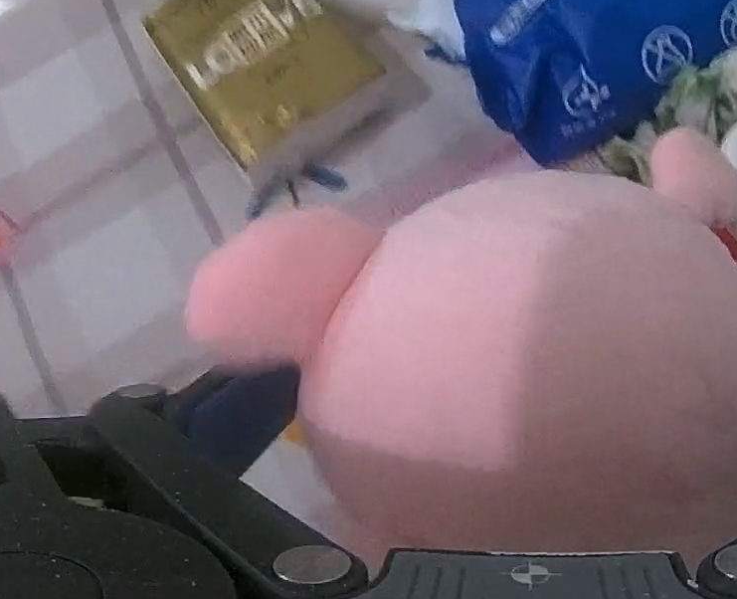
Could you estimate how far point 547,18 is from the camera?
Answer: 184 mm
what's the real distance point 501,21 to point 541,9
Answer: 13 mm
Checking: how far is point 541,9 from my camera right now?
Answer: 185 mm
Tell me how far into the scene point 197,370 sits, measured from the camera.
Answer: 221 mm
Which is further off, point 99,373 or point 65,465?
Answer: point 99,373
